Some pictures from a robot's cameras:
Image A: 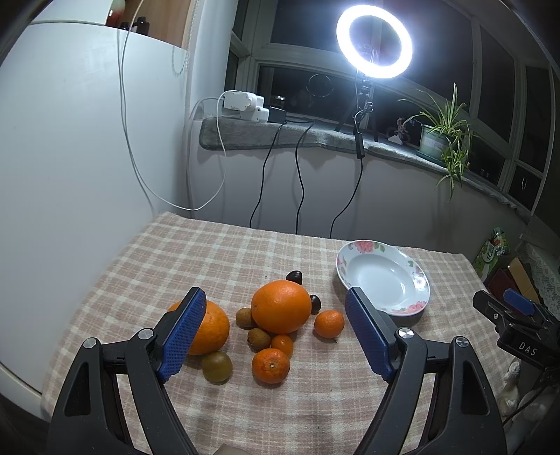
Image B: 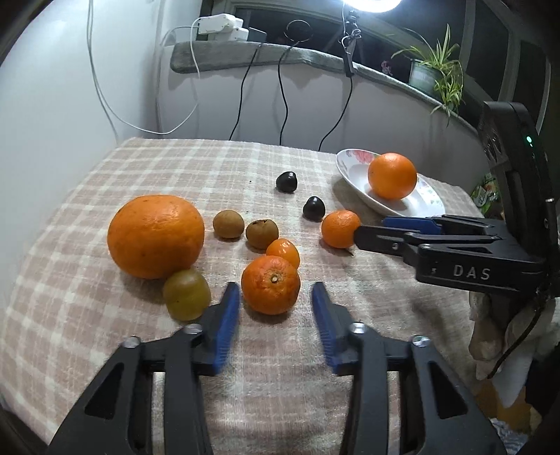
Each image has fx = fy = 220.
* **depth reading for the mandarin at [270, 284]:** 5 inches.
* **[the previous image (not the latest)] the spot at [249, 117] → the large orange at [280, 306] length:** 19 inches.
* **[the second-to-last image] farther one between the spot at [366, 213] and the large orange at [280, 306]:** The spot at [366, 213].
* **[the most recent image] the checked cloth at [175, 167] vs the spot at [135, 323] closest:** The spot at [135, 323].
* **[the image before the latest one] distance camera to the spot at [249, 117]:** 20 inches.
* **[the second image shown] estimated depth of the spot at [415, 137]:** 20 inches.
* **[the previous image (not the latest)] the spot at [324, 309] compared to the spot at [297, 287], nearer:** The spot at [297, 287].
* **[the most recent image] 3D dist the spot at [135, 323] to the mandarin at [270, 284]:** 4 inches.
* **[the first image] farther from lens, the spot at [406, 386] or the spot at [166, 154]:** The spot at [166, 154].
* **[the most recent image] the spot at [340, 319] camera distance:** 3 inches.
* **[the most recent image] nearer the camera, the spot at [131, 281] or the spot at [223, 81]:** The spot at [131, 281].
